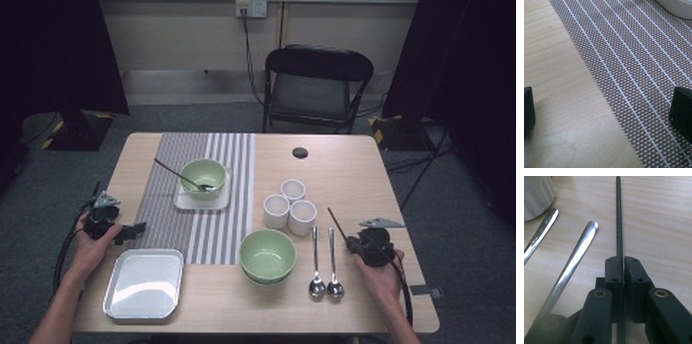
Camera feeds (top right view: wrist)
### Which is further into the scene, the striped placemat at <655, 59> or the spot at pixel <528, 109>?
The striped placemat at <655, 59> is deeper.

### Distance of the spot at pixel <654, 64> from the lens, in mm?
Somewhere near 125 mm.

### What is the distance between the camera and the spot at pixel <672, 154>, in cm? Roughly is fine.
It's about 9 cm away.

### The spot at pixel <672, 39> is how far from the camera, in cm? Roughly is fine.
About 14 cm.

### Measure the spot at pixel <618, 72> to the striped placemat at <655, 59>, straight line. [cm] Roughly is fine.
About 3 cm apart.

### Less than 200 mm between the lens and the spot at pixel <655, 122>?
yep

